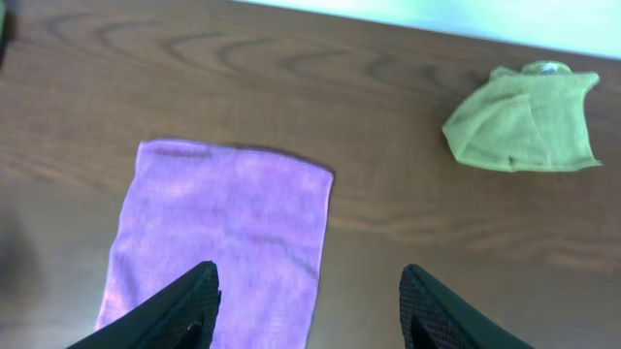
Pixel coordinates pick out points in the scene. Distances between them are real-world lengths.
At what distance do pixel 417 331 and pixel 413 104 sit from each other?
0.456 metres

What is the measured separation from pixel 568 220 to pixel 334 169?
350 mm

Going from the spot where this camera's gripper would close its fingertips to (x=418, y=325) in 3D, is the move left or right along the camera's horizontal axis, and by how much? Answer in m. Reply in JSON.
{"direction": "right", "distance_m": 0.029}

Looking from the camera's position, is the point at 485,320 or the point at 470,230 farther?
the point at 470,230

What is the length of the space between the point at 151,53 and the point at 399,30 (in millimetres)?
405

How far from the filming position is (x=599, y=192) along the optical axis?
1.530 ft

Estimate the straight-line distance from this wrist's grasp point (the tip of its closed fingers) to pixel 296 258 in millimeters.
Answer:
349

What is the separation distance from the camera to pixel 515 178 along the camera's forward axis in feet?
1.536

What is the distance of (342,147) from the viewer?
0.473 metres

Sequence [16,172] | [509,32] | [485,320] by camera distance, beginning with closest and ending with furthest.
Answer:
1. [485,320]
2. [16,172]
3. [509,32]

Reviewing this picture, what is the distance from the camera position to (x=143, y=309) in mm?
64

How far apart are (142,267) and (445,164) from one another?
1.501 ft

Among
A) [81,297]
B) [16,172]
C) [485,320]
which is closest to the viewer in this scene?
[485,320]

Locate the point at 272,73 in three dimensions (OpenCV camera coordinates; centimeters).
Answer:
(-5.6, -15.8, 49.8)

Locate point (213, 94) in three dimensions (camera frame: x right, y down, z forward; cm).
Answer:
(-14.5, -12.2, 48.8)

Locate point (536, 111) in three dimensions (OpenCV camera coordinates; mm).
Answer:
(340, -91, 464)

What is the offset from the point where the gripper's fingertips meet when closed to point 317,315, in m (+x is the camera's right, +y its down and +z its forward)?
(0.014, 0.156, 0.326)

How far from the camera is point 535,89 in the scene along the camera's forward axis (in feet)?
1.520

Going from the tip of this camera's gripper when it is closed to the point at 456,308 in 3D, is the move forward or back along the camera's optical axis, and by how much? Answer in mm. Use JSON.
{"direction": "back", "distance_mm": 28}

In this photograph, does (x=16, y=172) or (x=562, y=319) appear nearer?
(x=562, y=319)

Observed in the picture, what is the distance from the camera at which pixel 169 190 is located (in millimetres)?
451

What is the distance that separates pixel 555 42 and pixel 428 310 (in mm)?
633

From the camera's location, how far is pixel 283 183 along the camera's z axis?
45.5cm

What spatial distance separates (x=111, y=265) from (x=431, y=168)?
47.5 centimetres

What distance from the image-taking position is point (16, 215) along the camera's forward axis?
44.1 centimetres

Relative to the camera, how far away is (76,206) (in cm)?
44.6

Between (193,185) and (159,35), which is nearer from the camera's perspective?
(193,185)
